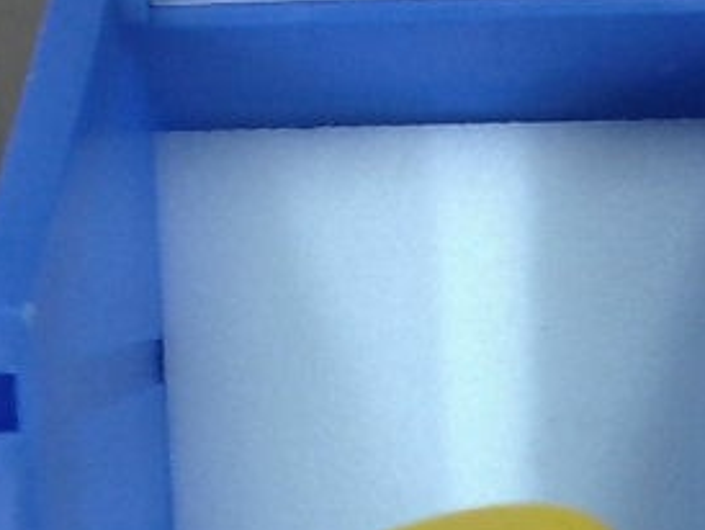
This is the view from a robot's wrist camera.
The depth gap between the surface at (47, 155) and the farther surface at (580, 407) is 0.073 m.
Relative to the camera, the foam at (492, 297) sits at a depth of 0.310 m.
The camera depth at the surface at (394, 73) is 0.294 m.
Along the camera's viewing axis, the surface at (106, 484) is 0.249 m out.
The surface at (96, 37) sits 0.263 m from the camera.
